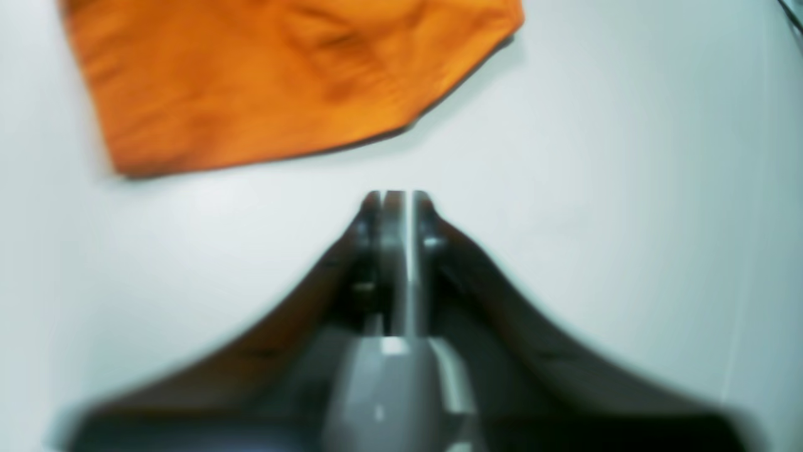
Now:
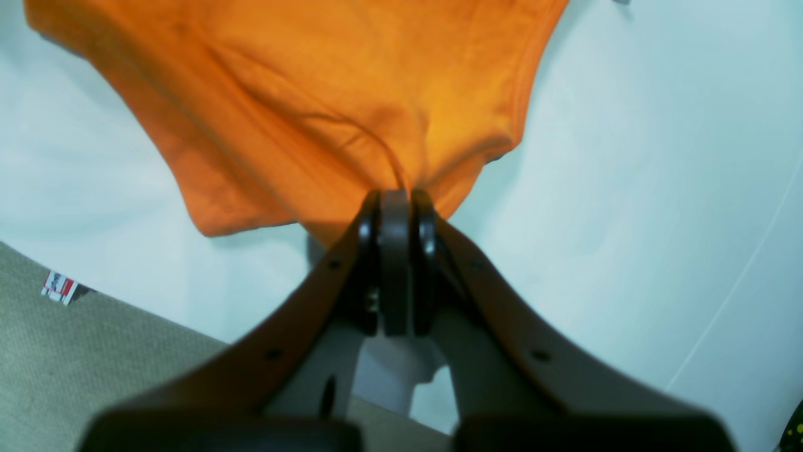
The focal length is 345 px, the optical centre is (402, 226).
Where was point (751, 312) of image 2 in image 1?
[773, 385]
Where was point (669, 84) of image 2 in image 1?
[614, 204]
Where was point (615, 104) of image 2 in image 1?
[573, 237]
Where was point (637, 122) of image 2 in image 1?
[598, 245]
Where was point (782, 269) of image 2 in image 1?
[782, 330]
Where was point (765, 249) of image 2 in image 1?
[759, 318]
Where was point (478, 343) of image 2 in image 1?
on the gripper
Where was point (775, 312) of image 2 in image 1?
[795, 376]
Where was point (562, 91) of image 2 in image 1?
[522, 242]
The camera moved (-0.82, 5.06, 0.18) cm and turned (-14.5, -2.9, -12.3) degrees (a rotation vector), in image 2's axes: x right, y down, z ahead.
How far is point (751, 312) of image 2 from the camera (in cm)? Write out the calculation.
In image 1: (773, 385)
Lens distortion: too large to triangulate
Depth by eye ~ 30.4 cm
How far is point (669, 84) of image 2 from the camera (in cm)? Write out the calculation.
In image 1: (614, 204)
Lens distortion: small
Without the rotation = (614, 204) rotated by (14.5, 2.9, 12.3) degrees = (656, 163)
Parallax in y = 163 - 84 = 79 px
Pixels from centre = 163 - 226 = -63 px
Depth = (focal length * move down - pixels from centre * move ahead) / parallax = (345 * 5.06 - (-63) * 0.18) / 79 = (1745.7 - (-11.34)) / 79 = 1757.04 / 79 = 22.2 cm
